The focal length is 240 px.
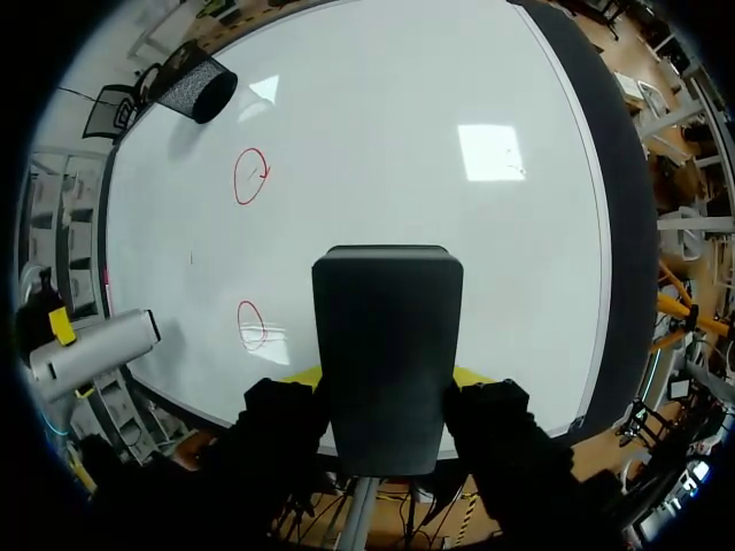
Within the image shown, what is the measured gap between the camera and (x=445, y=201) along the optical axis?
179mm

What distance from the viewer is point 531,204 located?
16.8cm

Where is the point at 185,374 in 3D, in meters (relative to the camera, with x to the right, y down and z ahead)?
(-0.297, 0.150, 0.252)

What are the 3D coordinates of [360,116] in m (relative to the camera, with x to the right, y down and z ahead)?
(-0.019, -0.141, 0.180)

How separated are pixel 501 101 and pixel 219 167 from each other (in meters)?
0.30

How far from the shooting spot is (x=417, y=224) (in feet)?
0.60

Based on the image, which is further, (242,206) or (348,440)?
(242,206)

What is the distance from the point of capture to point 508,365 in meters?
0.19

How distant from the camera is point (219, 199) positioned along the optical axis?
0.683 ft

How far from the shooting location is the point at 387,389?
0.09 meters

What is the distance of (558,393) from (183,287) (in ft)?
1.49

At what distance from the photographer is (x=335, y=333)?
8.2 cm

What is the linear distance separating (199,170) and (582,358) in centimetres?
47.8

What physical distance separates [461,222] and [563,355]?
0.17 m

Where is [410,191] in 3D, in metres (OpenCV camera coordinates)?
(0.023, -0.067, 0.182)

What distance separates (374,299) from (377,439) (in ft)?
0.22

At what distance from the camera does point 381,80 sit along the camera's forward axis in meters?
0.17

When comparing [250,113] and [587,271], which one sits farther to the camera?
[250,113]

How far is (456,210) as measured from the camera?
179mm

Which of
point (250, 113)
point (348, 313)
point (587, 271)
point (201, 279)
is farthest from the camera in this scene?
point (201, 279)

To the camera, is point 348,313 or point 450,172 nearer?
point 348,313

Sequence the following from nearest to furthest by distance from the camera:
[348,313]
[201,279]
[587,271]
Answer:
[348,313], [587,271], [201,279]

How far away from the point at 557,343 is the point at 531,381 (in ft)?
0.14
